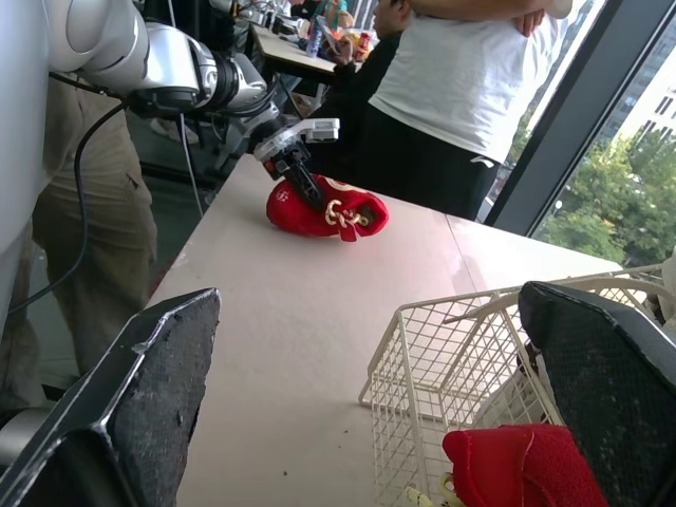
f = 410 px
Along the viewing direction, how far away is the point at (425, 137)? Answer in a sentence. That's 89.8 cm.
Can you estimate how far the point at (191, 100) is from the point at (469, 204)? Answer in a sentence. It comes to 68.0 cm.
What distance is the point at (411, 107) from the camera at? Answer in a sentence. That's 89.6 cm.
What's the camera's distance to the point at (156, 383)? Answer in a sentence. The camera is 6.9 cm from the point at (156, 383).
